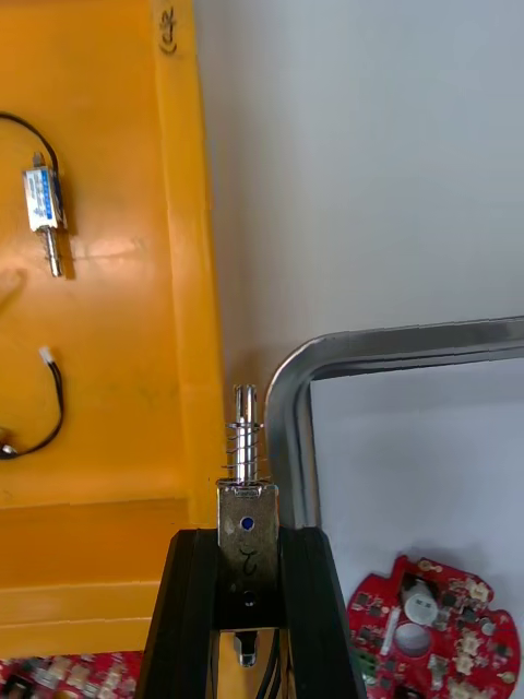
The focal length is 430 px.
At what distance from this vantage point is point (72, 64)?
0.221 meters

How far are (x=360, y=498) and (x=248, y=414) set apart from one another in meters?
0.154

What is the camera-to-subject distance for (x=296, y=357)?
0.201 metres

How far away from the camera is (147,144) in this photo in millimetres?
223

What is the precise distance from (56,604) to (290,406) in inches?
5.12

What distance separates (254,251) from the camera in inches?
8.97

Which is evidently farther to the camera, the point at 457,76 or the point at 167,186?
the point at 457,76

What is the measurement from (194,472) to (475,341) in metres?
0.140

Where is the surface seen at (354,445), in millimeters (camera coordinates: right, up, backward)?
(55, -57, -230)

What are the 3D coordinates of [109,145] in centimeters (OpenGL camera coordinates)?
(-7.4, 10.1, -22.3)

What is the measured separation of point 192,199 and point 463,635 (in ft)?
0.839

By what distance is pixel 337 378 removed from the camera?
0.747 ft

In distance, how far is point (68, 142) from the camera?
0.733 ft

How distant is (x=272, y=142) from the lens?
0.737ft

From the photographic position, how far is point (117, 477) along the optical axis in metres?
0.234

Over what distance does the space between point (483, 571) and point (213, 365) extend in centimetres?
19.8

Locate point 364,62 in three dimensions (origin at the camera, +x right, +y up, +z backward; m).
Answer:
(0.059, 0.145, -0.222)

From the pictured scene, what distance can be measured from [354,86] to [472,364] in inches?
6.27

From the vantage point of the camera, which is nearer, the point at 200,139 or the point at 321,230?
the point at 200,139

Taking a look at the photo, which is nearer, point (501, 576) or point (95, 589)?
point (95, 589)

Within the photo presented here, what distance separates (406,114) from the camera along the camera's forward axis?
224 mm
